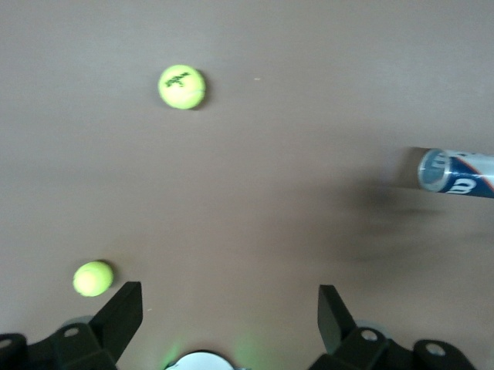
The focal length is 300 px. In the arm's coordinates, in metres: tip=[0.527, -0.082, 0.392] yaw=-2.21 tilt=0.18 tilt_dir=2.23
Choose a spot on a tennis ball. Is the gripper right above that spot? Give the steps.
Tennis ball: at (181, 85)
Where the gripper would land: (253, 165)
Error right in the image ≈ -0.107 m
Error up in the image ≈ 0.140 m
Image right, in the arm's axes = (cos(yaw), sin(yaw)) = (cos(-2.21), sin(-2.21)) = (-0.597, -0.803)
Image up, in the arm's axes = (-sin(yaw), cos(yaw)) = (0.803, -0.597)
Move = error right · image right + error up · image up = -0.107 · (-0.597, -0.803) + 0.140 · (0.803, -0.597) = (0.176, 0.002) m
New position = tip + move = (0.527, -0.082) + (0.176, 0.002) = (0.703, -0.080) m
Length of the move = √(0.176² + 0.002²) = 0.176 m
Lined up (within 0.02 m)? 0.176 ≥ 0.02, so no
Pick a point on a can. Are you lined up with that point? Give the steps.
Can: at (446, 171)
Where the gripper would land: (253, 165)
Error right in the image ≈ 0.296 m
Error up in the image ≈ 0.004 m
Image right, in the arm's axes = (cos(yaw), sin(yaw)) = (cos(-2.21), sin(-2.21)) = (-0.597, -0.803)
Image up, in the arm's axes = (-sin(yaw), cos(yaw)) = (0.803, -0.597)
Move = error right · image right + error up · image up = 0.296 · (-0.597, -0.803) + 0.004 · (0.803, -0.597) = (-0.173, -0.240) m
New position = tip + move = (0.527, -0.082) + (-0.173, -0.240) = (0.354, -0.322) m
Length of the move = √((-0.173)² + (-0.240)²) = 0.296 m
Lined up (within 0.02 m)? 0.296 ≥ 0.02, so no
